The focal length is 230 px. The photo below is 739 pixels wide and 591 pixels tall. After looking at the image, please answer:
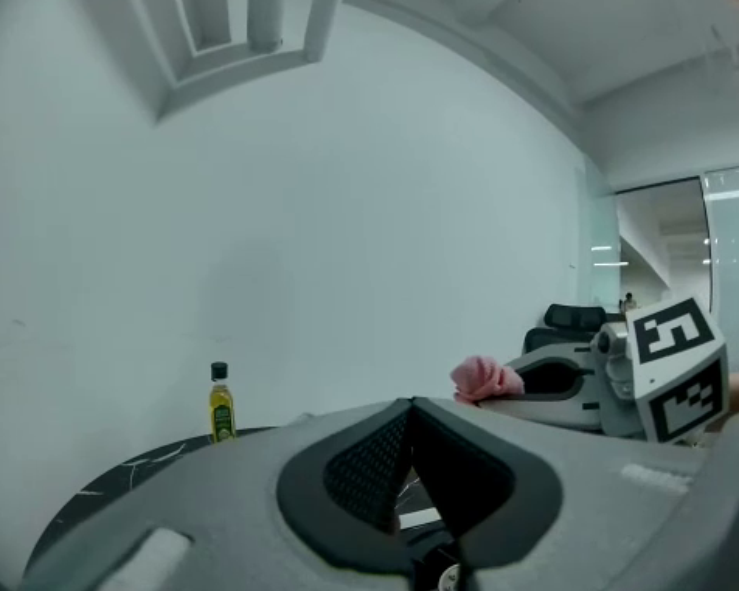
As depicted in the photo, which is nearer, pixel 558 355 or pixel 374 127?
pixel 558 355

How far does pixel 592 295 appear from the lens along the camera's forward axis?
53.85 inches

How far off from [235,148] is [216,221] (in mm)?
264

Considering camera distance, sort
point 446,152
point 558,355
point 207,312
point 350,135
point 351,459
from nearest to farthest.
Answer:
point 351,459 < point 558,355 < point 207,312 < point 350,135 < point 446,152

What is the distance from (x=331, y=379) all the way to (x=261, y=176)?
750 millimetres

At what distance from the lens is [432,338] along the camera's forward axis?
0.95 metres

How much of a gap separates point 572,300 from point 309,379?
1731mm

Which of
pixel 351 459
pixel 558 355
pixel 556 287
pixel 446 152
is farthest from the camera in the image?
pixel 556 287

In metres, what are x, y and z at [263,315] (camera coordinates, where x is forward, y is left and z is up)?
(0.770, 0.353, -0.068)

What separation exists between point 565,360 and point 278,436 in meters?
0.22

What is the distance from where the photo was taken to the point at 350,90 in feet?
2.58

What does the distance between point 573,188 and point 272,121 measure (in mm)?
1999

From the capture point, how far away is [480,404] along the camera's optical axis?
179 millimetres

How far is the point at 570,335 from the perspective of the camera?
1.02 metres

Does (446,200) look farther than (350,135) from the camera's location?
Yes

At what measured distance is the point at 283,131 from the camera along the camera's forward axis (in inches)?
29.06

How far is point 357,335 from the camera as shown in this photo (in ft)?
2.83

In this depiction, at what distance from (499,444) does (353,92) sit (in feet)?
3.80

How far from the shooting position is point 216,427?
43.7cm

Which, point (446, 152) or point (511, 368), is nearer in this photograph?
point (511, 368)

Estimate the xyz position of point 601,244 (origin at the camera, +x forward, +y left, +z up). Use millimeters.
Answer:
(1397, -1986, 434)

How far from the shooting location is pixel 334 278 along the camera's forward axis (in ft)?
2.72

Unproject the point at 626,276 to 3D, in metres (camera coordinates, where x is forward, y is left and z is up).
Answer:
(2.266, -3.847, 0.236)
